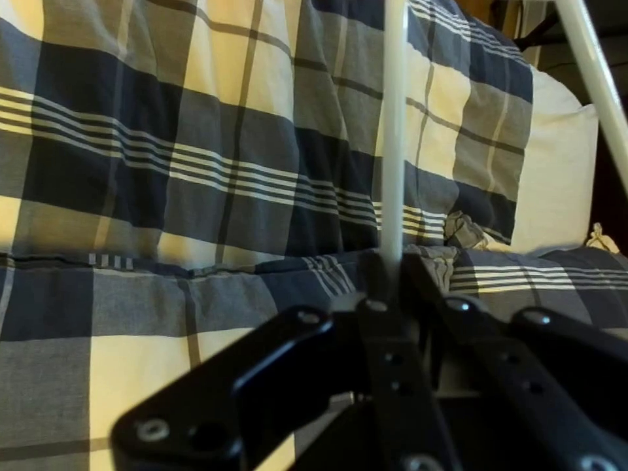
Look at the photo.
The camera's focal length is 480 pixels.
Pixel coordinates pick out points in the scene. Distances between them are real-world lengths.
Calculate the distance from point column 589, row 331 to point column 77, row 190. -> around 449 mm
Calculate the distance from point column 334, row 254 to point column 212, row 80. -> around 235 mm
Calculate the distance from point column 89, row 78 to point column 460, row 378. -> around 468 mm
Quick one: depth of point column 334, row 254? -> around 544 mm
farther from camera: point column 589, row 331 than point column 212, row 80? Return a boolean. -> false
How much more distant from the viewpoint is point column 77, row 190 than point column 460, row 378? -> around 342 mm
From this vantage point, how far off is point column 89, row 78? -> around 460 mm
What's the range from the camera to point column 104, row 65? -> around 467 mm
